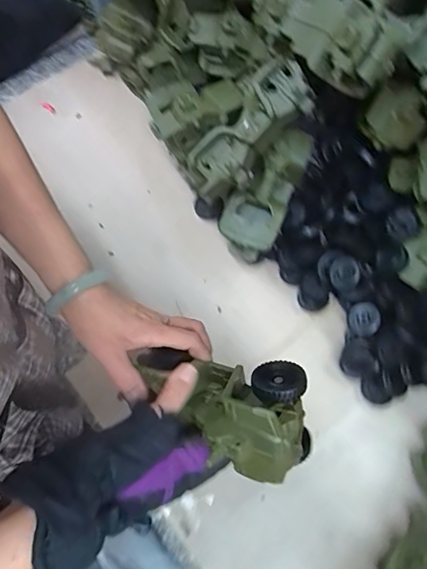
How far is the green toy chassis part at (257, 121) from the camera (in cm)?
51.0
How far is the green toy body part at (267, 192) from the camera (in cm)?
56.0
